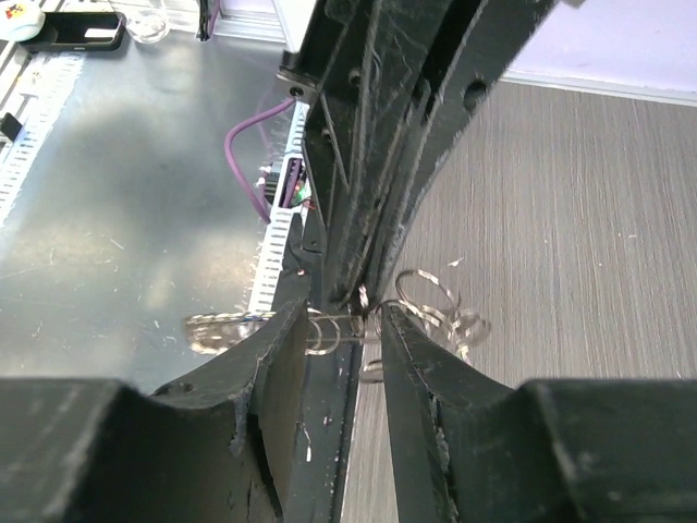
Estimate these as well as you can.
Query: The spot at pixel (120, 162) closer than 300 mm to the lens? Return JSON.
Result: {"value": false}
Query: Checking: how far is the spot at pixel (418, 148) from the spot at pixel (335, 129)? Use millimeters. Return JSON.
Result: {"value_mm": 38}
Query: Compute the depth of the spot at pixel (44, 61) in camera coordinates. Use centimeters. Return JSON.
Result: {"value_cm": 64.4}
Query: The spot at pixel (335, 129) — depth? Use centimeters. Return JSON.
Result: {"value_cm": 15.9}
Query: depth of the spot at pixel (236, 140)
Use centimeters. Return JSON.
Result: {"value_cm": 59.8}
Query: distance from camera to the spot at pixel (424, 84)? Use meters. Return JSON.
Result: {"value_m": 0.134}
